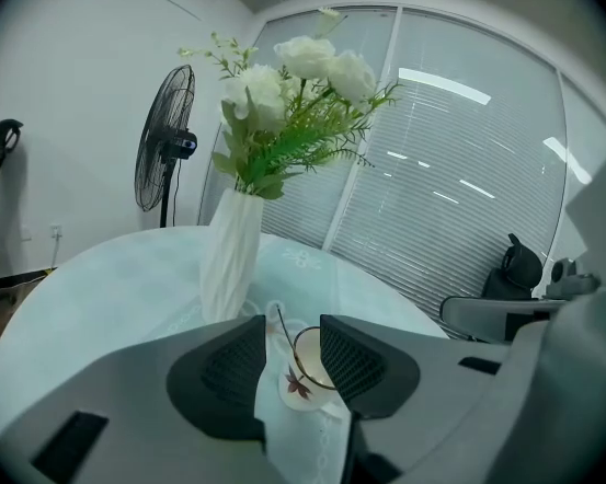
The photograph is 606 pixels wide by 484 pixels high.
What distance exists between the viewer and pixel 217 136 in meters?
1.072

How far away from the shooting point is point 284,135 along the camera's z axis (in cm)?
12.6

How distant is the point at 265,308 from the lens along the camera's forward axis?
32.0cm

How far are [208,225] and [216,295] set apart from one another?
1.269m

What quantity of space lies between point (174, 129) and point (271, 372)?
1.042m

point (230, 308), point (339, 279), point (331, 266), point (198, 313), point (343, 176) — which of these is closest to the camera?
point (230, 308)

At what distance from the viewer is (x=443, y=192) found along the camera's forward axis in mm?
569

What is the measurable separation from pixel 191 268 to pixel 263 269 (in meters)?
0.187

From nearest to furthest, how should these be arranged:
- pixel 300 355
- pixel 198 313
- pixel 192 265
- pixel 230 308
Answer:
pixel 300 355 < pixel 230 308 < pixel 198 313 < pixel 192 265

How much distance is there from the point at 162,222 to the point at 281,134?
3.593 feet

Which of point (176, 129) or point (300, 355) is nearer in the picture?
point (300, 355)

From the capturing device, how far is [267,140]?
13.3 cm

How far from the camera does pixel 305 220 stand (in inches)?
33.90

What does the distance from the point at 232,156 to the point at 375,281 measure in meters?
0.660

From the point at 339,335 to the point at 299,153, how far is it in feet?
0.494

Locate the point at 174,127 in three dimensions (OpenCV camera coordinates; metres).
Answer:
(-0.653, -0.576, 0.601)

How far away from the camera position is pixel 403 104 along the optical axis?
56.0 centimetres

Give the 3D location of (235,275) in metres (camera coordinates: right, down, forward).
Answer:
(-0.082, 0.041, 0.190)

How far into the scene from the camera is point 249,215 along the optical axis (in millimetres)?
181

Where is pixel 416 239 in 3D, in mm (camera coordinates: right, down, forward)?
(504, -8, 649)

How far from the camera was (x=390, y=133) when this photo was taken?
0.618 m

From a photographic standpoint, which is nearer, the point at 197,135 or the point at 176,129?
the point at 176,129
